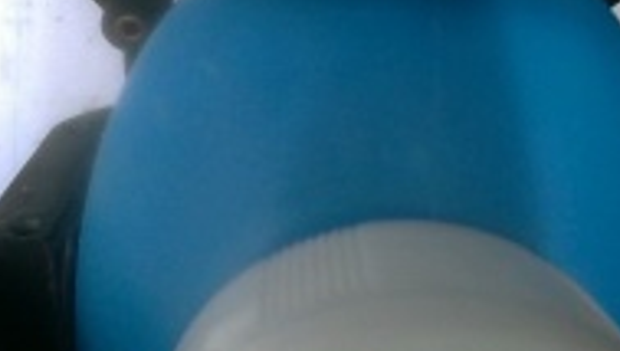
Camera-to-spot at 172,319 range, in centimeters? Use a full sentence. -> The distance between the lens and the spot at 172,319 is 7.1 centimeters.
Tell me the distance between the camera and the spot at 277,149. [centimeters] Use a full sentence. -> The image puts the spot at 277,149 at a depth of 6.8 centimeters.
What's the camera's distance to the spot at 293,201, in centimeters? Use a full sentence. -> From where the picture was taken, the spot at 293,201 is about 6.8 centimeters away.
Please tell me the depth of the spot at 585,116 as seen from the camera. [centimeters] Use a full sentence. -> The spot at 585,116 sits 7.3 centimeters from the camera.
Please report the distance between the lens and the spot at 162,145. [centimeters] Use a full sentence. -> From the look of it, the spot at 162,145 is 7.2 centimeters from the camera.
